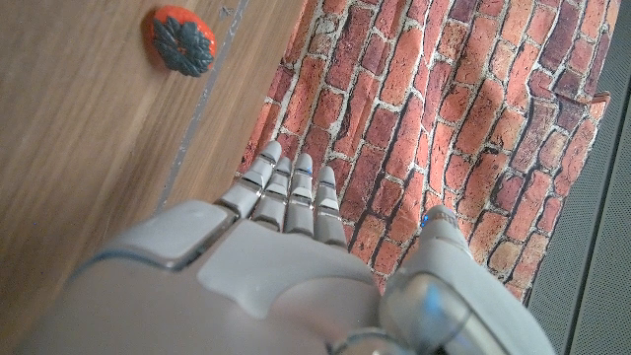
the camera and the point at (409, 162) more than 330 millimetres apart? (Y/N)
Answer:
Y
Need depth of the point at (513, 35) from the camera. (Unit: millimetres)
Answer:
588 millimetres
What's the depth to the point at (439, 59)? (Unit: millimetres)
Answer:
601 millimetres
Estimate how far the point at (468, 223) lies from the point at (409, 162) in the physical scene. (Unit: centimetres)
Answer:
27.0 centimetres
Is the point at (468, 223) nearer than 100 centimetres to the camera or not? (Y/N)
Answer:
Y
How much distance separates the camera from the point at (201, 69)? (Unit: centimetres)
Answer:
17.1 centimetres
